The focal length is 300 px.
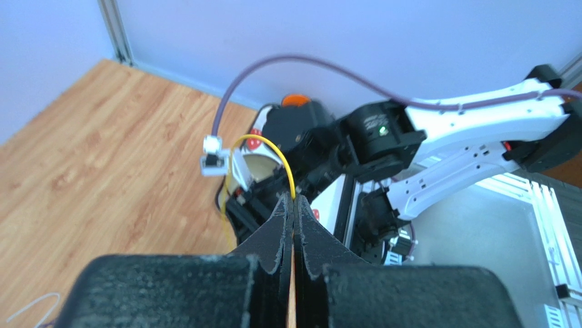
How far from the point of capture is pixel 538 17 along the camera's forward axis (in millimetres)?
529

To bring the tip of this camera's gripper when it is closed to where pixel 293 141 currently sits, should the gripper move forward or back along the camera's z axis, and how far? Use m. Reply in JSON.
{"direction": "forward", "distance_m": 0.141}

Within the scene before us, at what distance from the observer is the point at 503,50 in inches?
23.07

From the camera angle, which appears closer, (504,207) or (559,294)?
(559,294)

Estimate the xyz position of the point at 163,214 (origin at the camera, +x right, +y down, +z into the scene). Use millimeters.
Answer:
(-264, 96, 589)

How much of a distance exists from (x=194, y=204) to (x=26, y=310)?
301 millimetres

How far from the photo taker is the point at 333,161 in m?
0.327

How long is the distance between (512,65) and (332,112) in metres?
0.415

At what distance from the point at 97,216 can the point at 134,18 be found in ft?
1.692

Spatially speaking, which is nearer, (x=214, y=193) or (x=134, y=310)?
(x=134, y=310)

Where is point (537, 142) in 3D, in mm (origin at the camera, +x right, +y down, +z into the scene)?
(308, -31, 371)

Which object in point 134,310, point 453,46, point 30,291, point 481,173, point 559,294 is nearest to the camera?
point 134,310

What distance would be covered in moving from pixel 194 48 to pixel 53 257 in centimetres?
56.5

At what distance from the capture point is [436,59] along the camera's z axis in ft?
2.083

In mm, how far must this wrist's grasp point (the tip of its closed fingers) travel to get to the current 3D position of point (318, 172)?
194

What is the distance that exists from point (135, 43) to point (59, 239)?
55.7 cm

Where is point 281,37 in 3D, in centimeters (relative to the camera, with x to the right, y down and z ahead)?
(-3.3, -30.4, 69.1)

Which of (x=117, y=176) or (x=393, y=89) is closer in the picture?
(x=117, y=176)

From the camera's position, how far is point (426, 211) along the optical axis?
720 mm

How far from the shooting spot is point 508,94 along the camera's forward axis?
34.0 centimetres

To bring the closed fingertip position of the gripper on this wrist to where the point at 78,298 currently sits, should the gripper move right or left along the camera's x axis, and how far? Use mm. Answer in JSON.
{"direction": "left", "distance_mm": 22}

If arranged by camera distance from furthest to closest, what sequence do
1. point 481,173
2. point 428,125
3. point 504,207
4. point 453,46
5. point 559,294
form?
point 504,207
point 559,294
point 453,46
point 481,173
point 428,125

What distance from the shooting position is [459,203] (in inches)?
29.81

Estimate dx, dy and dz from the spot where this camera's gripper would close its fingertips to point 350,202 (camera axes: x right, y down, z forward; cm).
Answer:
(13.1, 6.5, 54.0)

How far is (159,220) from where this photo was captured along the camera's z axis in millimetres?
582

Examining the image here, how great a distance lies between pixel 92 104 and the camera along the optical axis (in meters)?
0.702

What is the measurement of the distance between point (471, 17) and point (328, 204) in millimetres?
468
